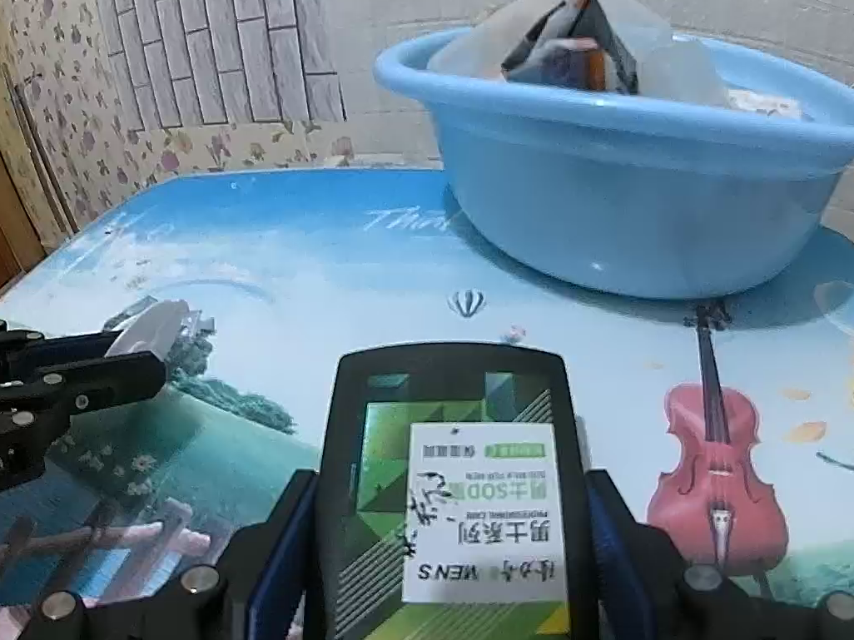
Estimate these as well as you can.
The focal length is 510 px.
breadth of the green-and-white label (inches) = 1.3
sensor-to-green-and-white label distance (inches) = 3.9
